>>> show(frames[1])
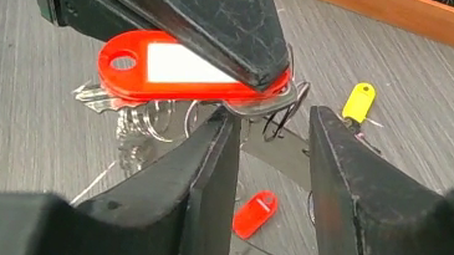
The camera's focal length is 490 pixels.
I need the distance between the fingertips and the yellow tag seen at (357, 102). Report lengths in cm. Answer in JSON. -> {"answer_cm": 35.3}
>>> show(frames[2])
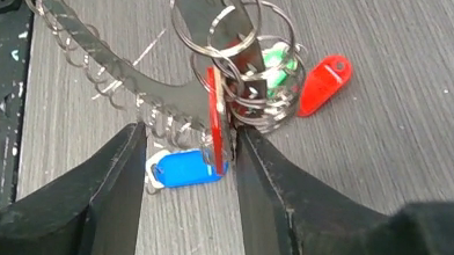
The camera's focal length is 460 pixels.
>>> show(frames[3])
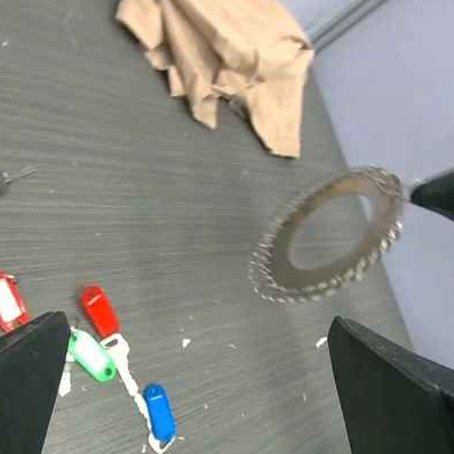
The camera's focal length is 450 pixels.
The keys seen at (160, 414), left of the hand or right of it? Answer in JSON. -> {"answer": "left"}
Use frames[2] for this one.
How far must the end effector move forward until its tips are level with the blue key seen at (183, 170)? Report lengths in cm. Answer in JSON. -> {"answer_cm": 6.4}
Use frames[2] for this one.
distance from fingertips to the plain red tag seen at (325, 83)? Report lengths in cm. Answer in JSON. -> {"answer_cm": 16.7}
